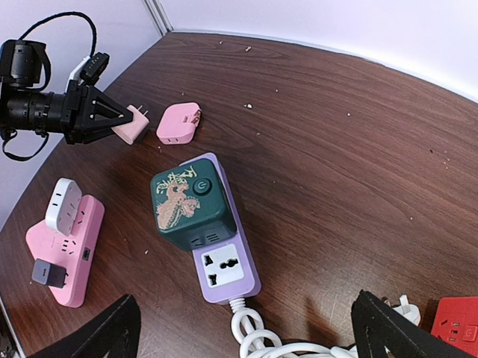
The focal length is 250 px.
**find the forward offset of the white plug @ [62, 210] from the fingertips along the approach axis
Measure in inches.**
5.5 in along the approach axis.

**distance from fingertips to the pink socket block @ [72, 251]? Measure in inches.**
10.8 in in a straight line.

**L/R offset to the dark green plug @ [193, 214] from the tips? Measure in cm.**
For the dark green plug @ [193, 214]: 3.8 cm left.

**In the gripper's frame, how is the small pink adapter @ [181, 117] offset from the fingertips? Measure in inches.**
In the gripper's frame, the offset from the fingertips to the small pink adapter @ [181, 117] is 3.5 in left, 1.0 in up and 11.4 in forward.

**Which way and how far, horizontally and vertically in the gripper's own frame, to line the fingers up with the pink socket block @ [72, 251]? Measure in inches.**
The in-plane displacement from the gripper axis to the pink socket block @ [72, 251] amounts to 8.5 in left and 4.0 in down.

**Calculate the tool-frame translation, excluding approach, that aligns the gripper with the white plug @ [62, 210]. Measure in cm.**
To center the white plug @ [62, 210] on the tool axis, the gripper moves 21.0 cm left and 4.4 cm down.

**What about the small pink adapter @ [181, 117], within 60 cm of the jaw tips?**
Yep

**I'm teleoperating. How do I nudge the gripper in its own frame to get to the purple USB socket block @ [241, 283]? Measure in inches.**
Measured from the fingertips in the tool frame, the purple USB socket block @ [241, 283] lies 0.1 in left, 3.1 in down and 3.5 in forward.

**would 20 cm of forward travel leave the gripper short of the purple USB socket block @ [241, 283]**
Nope

